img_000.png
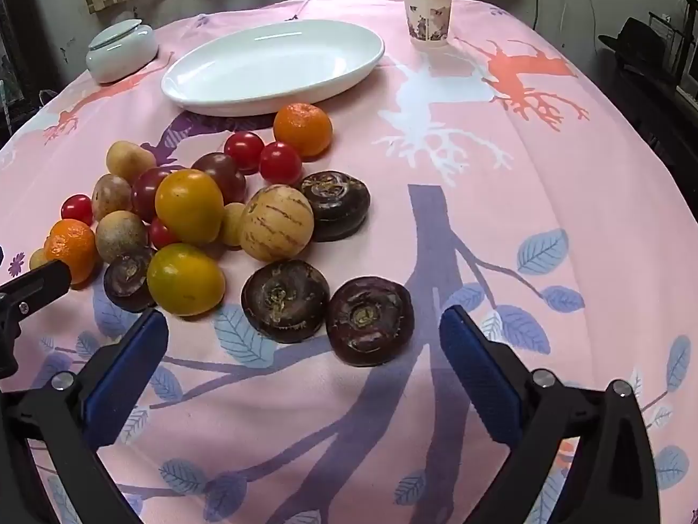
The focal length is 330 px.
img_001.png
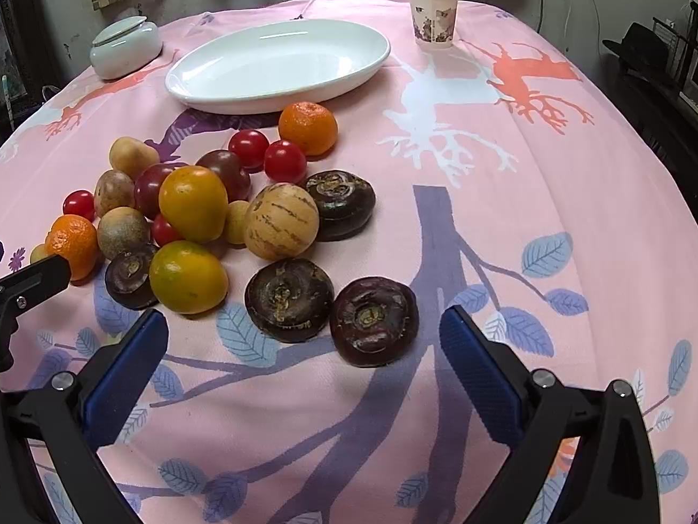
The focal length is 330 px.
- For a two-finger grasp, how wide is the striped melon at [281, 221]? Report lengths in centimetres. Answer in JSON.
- {"answer_cm": 3.8}
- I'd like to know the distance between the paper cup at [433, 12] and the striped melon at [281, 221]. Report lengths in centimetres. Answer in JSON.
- {"answer_cm": 35.0}
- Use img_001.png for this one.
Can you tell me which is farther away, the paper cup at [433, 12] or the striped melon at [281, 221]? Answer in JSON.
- {"answer": "paper cup"}
